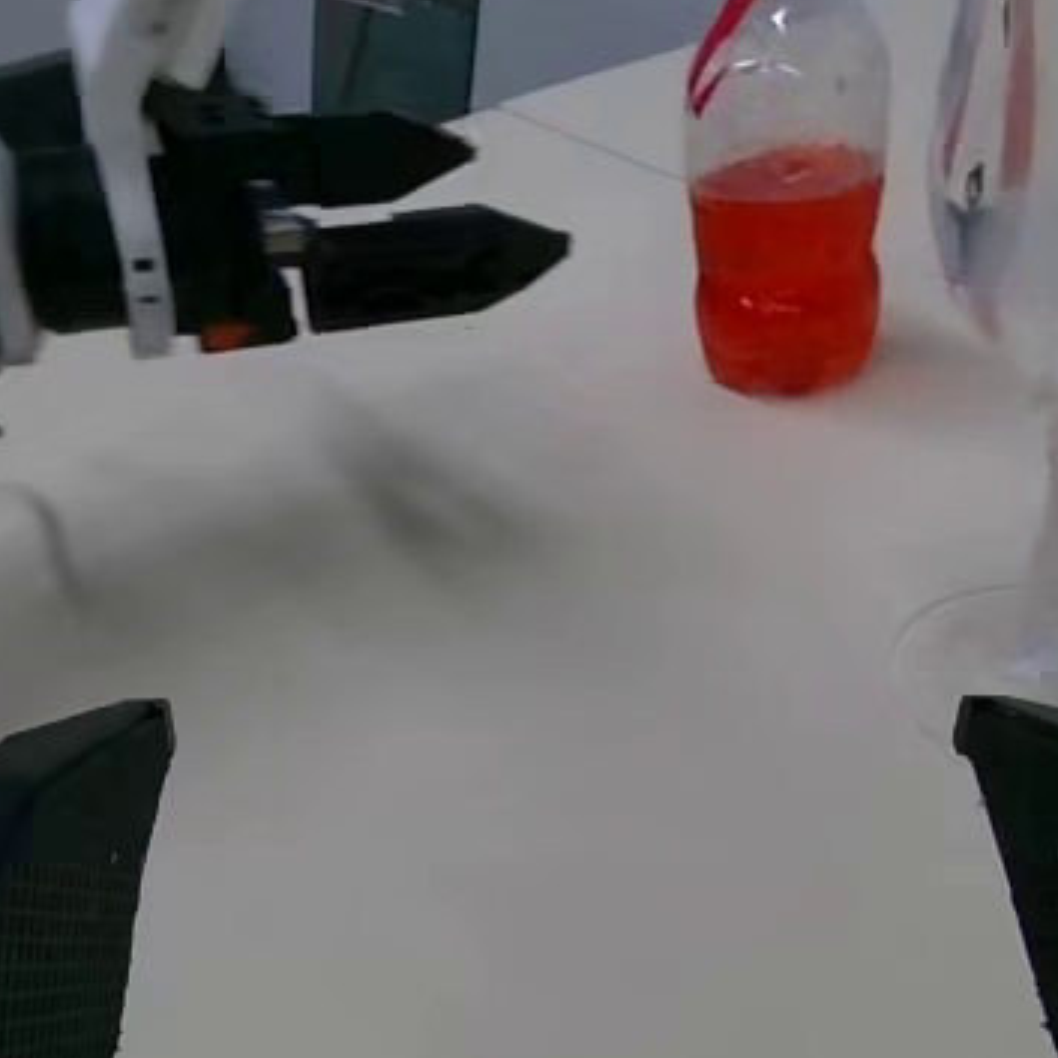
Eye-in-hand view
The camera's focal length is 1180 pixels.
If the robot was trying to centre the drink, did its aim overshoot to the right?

no

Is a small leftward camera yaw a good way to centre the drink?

no

